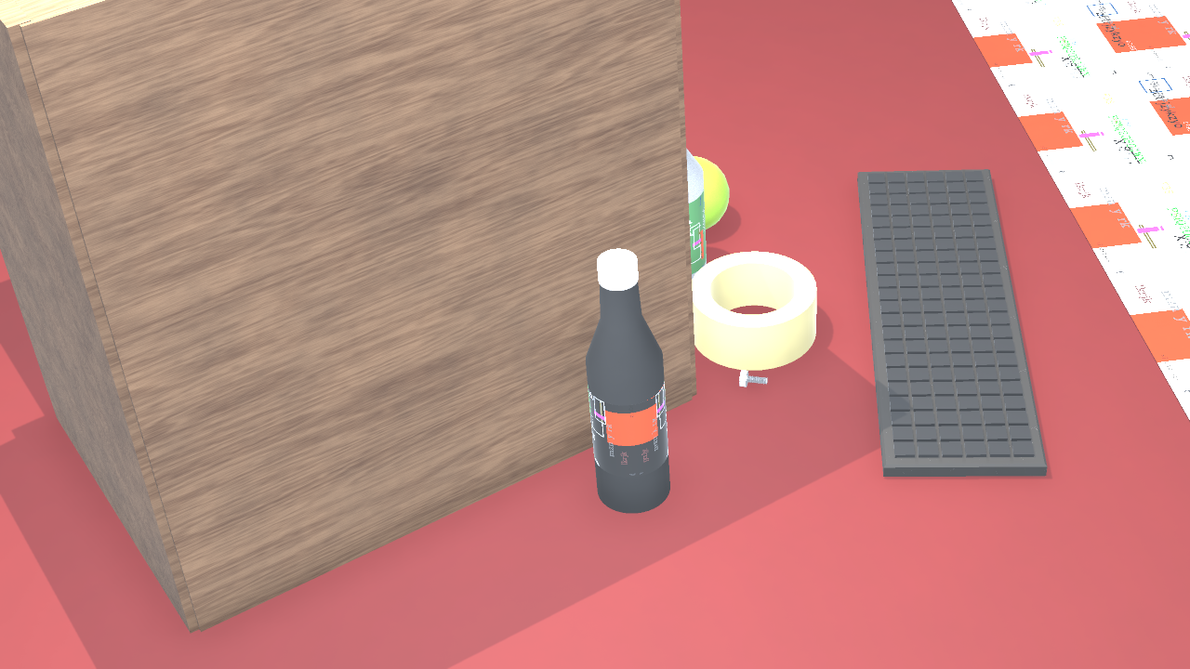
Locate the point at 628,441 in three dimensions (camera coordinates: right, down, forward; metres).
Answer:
(0.026, 0.084, 1.406)

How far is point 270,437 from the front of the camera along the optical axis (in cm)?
132.3

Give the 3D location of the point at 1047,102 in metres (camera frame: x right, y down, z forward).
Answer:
(0.841, -0.431, 3.349)

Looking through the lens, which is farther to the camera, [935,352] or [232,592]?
[935,352]

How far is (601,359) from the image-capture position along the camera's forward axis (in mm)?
1370

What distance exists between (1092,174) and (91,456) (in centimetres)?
214.0

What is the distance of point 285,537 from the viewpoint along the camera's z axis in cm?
138.2

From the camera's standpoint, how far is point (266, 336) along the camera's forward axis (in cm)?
127.4

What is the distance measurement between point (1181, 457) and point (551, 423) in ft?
1.681

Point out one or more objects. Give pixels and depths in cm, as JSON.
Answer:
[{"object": "bottle", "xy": [627, 394], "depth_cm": 137.6}, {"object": "bolt", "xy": [751, 379], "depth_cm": 156.3}]

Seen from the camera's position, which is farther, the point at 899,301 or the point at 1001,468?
the point at 899,301

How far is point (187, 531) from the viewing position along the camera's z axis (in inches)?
52.17

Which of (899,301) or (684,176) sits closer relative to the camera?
(684,176)

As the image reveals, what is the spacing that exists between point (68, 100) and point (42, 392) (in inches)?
23.25

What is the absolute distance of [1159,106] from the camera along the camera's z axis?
3313 mm

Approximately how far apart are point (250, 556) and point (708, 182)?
0.594 m

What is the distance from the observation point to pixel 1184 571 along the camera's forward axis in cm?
136.4

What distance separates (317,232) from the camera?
1.253 metres
